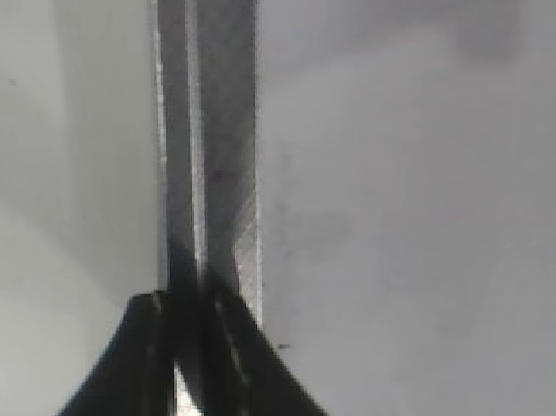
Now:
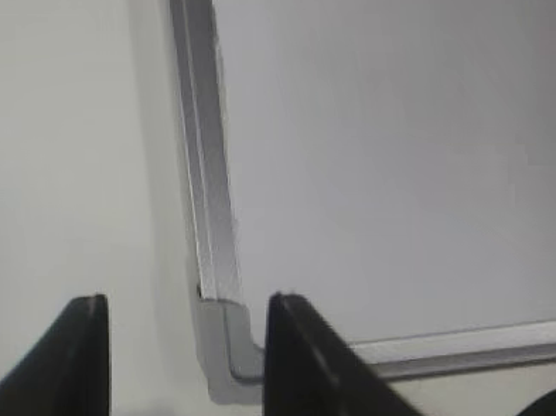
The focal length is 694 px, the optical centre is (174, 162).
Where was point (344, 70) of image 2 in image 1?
out of view
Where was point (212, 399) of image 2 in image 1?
out of view
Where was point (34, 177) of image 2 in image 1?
out of view
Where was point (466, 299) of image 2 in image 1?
out of view
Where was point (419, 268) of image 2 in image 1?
out of view
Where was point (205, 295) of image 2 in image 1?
out of view
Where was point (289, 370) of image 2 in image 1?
on the gripper
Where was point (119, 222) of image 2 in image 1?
out of view
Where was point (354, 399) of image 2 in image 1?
on the gripper
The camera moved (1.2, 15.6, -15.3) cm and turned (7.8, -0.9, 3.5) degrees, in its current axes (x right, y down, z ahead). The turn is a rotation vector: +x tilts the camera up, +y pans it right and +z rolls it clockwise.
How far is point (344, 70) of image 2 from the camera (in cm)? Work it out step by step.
Match in image 1: out of view, so can't triangulate
Estimated depth ≈ 29.1 cm
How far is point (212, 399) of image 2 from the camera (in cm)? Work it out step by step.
Match in image 1: out of view, so can't triangulate
Estimated depth ≈ 30.6 cm
